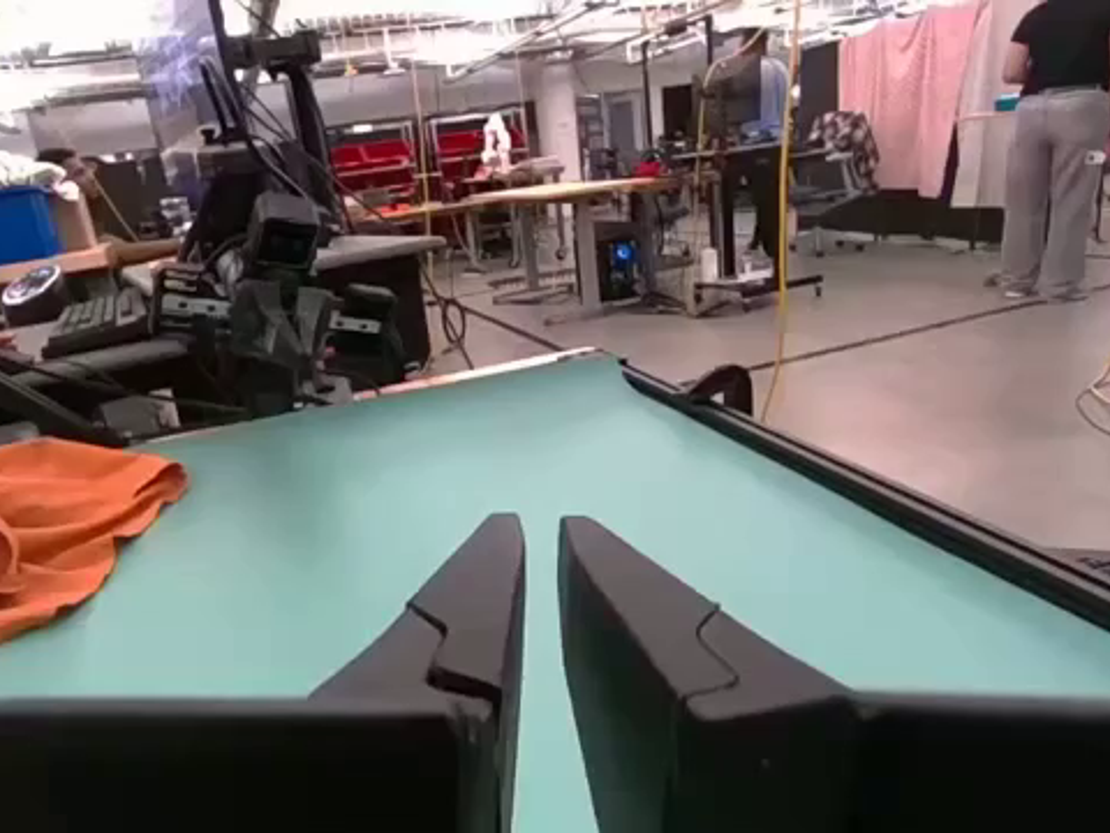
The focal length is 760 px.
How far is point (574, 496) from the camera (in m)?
0.509
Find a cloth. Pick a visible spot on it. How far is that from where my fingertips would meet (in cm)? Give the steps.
Where the fingertips would meet: at (542, 549), depth ≈ 10.9 cm
Cloth: at (905, 59), depth ≈ 357.8 cm
Forward = object depth - fingertip depth = 357.8 - 10.9 = 346.9 cm
Right of the fingertips ≈ 207.9 cm
Down from the fingertips ≈ -175.3 cm
Total distance = √(forward² + right² + down²) = √(346.9² + 207.9² + (-175.3)²) = 440.8 cm
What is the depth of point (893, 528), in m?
0.422
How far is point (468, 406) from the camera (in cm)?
68.9
